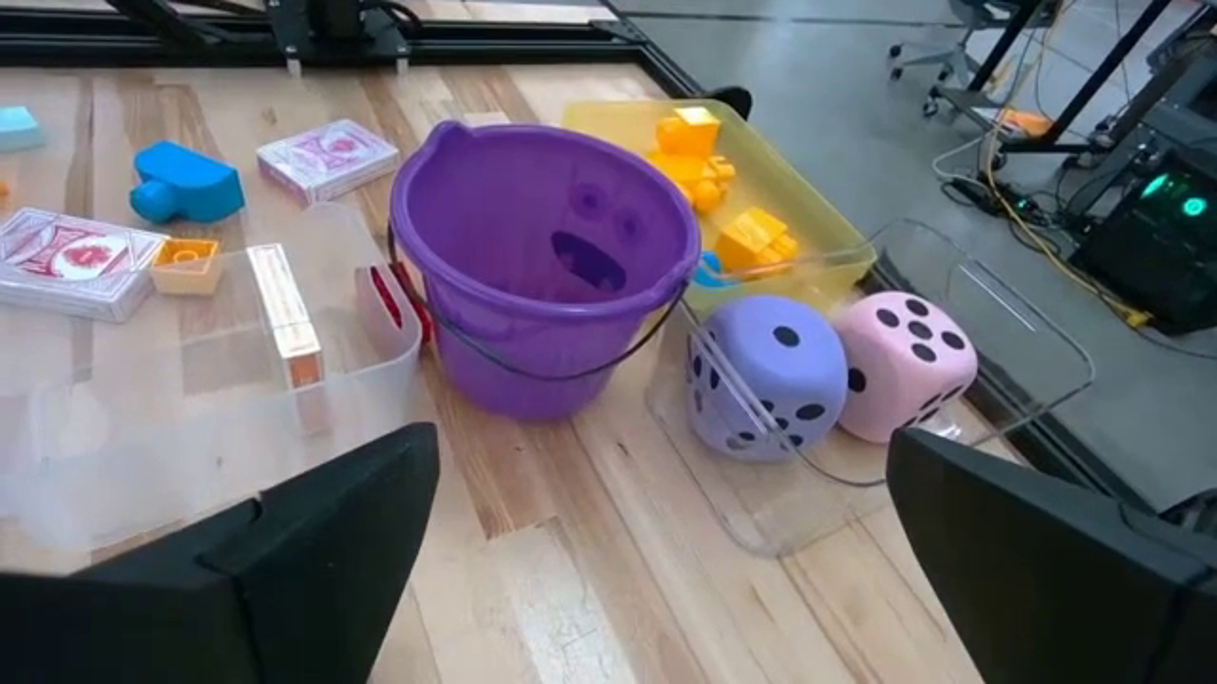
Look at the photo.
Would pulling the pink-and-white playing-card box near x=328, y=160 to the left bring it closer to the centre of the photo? no
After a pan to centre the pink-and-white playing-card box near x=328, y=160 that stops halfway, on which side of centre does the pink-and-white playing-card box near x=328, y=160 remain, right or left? left
